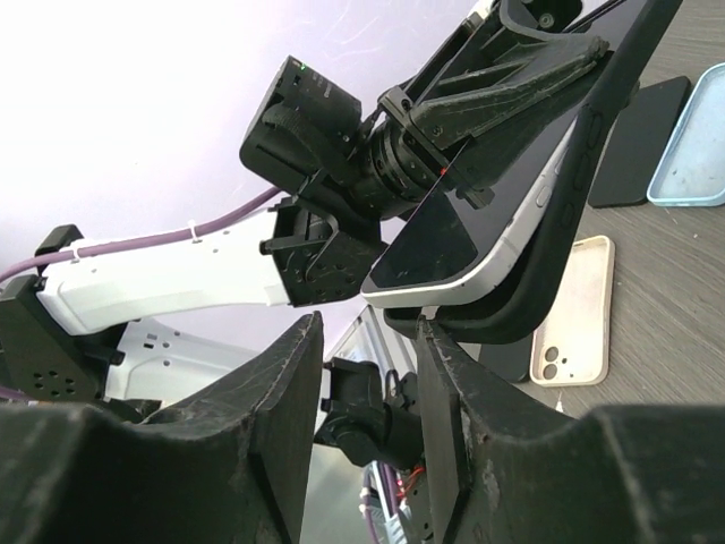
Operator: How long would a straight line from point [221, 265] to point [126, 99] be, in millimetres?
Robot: Approx. 395mm
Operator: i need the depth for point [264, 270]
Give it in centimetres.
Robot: Approx. 34.8cm
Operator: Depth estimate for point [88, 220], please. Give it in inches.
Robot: Approx. 27.0in
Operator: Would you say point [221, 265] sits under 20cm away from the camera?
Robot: No
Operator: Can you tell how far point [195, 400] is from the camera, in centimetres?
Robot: Approx. 8.5cm
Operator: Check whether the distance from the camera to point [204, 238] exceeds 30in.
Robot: No
